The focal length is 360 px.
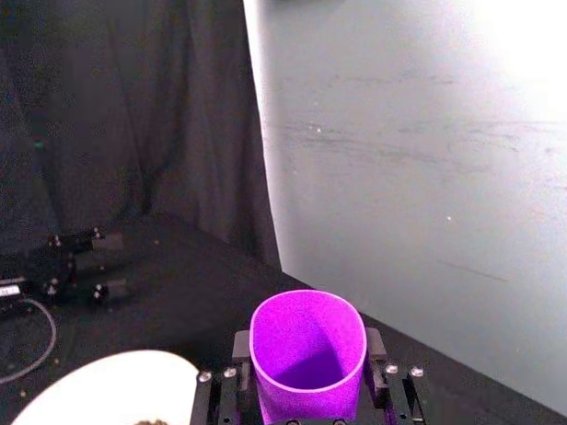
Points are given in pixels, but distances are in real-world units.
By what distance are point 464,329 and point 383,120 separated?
1.423 feet

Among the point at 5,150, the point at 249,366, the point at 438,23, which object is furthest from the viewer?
the point at 5,150

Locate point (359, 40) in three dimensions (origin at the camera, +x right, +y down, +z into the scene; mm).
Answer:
(147, -335, 698)

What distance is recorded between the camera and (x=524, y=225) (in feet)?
1.86

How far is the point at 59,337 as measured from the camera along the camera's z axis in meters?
0.46

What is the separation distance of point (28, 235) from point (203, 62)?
551 mm

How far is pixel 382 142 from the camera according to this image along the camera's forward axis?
0.72m

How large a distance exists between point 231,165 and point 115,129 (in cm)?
28.3

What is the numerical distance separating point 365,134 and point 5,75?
2.314 feet

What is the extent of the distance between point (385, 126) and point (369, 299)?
0.41 metres

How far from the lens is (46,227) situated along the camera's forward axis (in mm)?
777

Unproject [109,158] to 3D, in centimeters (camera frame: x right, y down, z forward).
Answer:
(-39.4, -12.3, 81.8)

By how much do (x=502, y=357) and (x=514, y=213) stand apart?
0.28 metres

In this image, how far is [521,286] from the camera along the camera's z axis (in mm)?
596

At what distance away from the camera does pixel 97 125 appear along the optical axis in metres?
0.78

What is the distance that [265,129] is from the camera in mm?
974

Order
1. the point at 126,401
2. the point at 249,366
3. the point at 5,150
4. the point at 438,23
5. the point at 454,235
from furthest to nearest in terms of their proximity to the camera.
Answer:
the point at 5,150 → the point at 454,235 → the point at 438,23 → the point at 126,401 → the point at 249,366

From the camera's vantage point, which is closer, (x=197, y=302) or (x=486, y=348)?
(x=197, y=302)

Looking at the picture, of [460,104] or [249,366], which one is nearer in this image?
[249,366]

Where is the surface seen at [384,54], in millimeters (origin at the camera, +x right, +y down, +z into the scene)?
(187, -293, 668)

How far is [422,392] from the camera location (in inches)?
5.02

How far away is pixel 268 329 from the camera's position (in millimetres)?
163

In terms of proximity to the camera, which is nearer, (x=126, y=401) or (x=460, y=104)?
(x=126, y=401)
